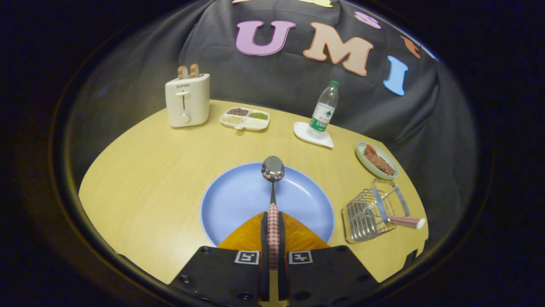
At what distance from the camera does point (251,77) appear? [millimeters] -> Close to 603 millimeters.
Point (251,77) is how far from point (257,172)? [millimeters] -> ~629 millimeters
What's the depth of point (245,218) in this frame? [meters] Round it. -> Roughly 0.19 meters from the viewpoint.
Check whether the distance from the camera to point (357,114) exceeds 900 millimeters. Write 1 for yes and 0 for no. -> 0
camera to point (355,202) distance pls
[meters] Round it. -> Point (355,202) sits about 0.20 meters away.
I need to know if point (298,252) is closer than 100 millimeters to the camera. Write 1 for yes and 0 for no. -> 1
